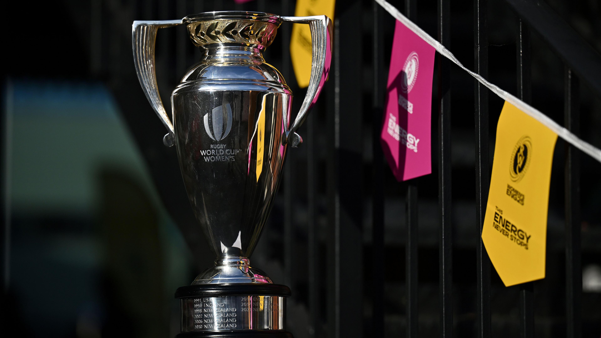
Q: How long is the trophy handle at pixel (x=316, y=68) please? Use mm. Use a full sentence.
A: The span of the trophy handle at pixel (x=316, y=68) along its longest direction is 210 mm.
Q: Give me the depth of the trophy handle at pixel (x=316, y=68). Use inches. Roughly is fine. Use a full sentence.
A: The trophy handle at pixel (x=316, y=68) lies at roughly 65 in from the camera.
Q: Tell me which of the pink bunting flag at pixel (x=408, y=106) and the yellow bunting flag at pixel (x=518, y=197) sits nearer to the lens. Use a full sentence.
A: Of the pink bunting flag at pixel (x=408, y=106) and the yellow bunting flag at pixel (x=518, y=197), the one in front from the camera's view is the yellow bunting flag.
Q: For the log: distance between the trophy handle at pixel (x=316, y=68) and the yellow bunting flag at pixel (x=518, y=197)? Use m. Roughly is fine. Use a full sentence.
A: The distance of the trophy handle at pixel (x=316, y=68) from the yellow bunting flag at pixel (x=518, y=197) is about 0.38 m.
